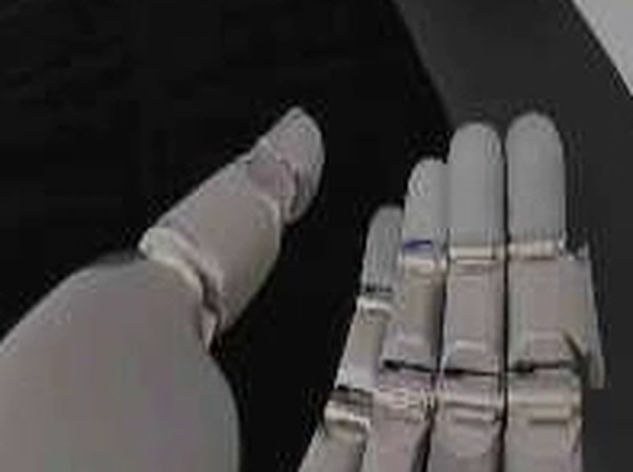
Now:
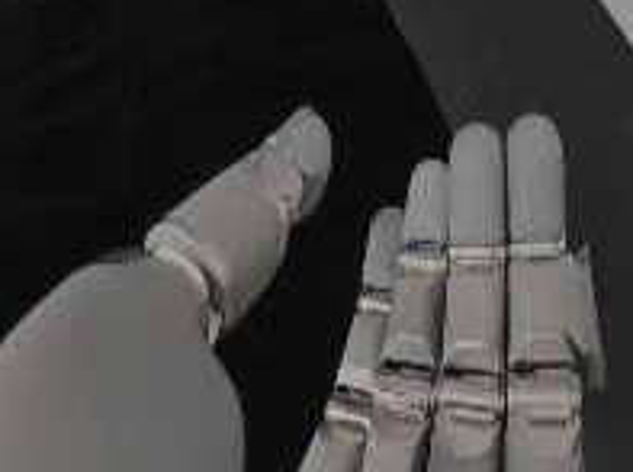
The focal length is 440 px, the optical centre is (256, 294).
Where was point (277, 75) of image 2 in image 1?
[296, 84]
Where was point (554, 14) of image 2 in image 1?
[565, 59]
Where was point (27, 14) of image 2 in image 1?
[52, 9]
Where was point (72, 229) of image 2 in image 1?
[91, 225]
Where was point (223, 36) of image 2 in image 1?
[245, 44]
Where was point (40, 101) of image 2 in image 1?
[63, 97]
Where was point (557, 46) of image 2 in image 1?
[567, 90]
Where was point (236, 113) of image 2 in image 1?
[255, 122]
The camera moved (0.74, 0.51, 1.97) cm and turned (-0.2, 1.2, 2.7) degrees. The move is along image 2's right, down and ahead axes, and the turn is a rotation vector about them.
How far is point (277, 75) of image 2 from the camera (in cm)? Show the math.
In image 1: (296, 84)
Lens distortion: too large to triangulate
Depth by eye ≈ 84.1 cm
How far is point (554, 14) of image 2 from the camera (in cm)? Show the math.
In image 1: (565, 59)
Lens distortion: too large to triangulate
Depth by eye ≈ 20.3 cm
